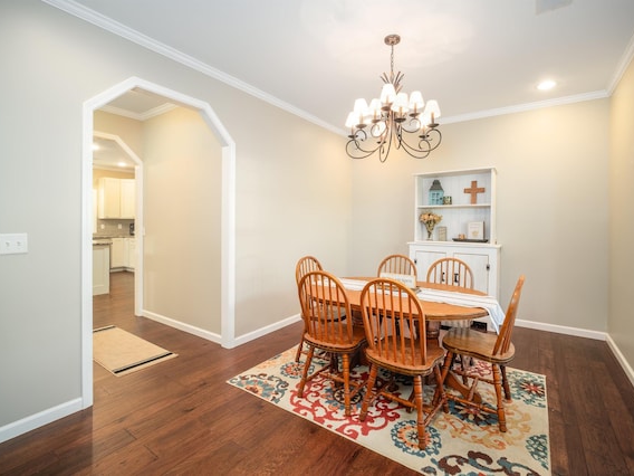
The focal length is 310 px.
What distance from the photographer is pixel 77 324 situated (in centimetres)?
216

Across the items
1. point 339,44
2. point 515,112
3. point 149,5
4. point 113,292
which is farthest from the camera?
point 113,292

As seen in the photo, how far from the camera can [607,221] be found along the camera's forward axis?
133 inches

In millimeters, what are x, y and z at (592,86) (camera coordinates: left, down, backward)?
(-2846, -1565, -3244)

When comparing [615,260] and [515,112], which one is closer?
[615,260]

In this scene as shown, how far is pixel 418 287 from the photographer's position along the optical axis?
266cm

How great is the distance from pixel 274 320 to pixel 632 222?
3.51 meters

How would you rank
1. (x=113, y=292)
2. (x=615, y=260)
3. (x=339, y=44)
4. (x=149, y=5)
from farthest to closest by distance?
(x=113, y=292), (x=615, y=260), (x=339, y=44), (x=149, y=5)

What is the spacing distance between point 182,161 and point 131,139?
0.93 m

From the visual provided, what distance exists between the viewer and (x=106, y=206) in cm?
723

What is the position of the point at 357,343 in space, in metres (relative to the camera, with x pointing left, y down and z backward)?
(-0.28, 0.73, -2.17)

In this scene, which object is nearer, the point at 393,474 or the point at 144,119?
the point at 393,474

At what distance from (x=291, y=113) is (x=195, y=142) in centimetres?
122

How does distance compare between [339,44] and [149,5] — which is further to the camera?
[339,44]

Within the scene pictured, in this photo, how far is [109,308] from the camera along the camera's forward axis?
4636 millimetres

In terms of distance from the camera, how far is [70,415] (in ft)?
6.90

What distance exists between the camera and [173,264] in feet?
12.8

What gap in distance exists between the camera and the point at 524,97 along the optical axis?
3536 mm

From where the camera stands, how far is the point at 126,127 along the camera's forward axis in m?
4.02

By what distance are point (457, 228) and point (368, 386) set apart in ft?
9.55

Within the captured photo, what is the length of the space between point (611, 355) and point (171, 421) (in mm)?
3855

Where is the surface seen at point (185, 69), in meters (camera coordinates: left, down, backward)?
(1.16, -1.49, -2.79)

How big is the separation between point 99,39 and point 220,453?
112 inches
